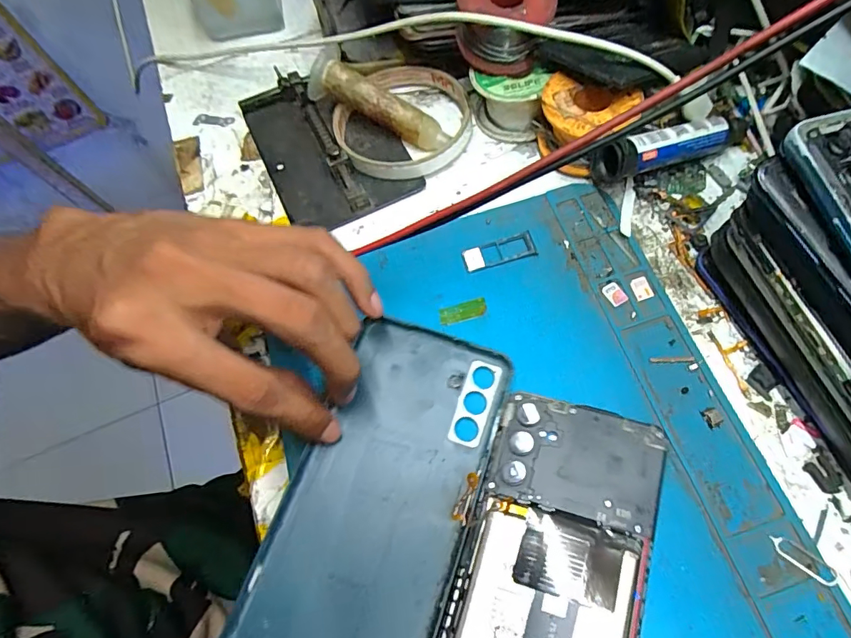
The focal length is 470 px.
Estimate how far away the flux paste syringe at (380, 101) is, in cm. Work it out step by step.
Edges: (312, 65), (443, 150)
Real size ≈ 9.3 cm
Size in the image = √((443 − 312)² + (150 − 65)²) = 156 px
Depth = focal length × real size / size in the image = 470 × 9.3 / 156 = 28.0 cm
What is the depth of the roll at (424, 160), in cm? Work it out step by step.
Edges: (331, 124), (473, 124)
Real size ≈ 8.7 cm
Size in the image = 473 − 331 = 142 px
Depth = focal length × real size / size in the image = 470 × 8.7 / 142 = 28.8 cm
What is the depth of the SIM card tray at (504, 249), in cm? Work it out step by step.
Edges: (463, 263), (533, 242)
Real size ≈ 3.9 cm
Size in the image = √((533 − 463)² + (263 − 242)²) = 73 px
Depth = focal length × real size / size in the image = 470 × 3.9 / 73 = 25.1 cm
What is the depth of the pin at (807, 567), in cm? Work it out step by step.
Edges: (770, 538), (837, 583)
Real size ≈ 3.2 cm
Size in the image = √((837 − 770)² + (583 − 538)²) = 81 px
Depth = focal length × real size / size in the image = 470 × 3.2 / 81 = 18.6 cm
